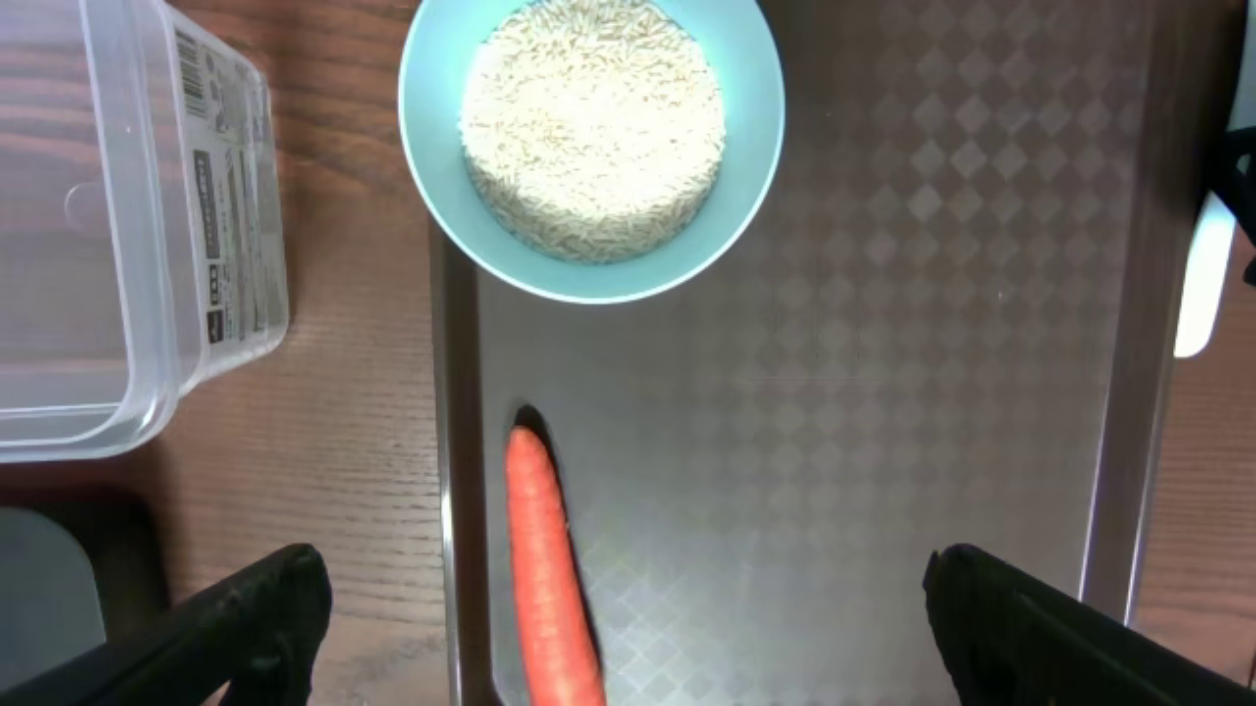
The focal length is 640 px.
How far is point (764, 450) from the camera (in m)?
0.269
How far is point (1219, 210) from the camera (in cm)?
26.9
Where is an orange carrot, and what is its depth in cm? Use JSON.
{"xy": [556, 640], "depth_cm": 25.0}
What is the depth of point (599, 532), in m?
0.269
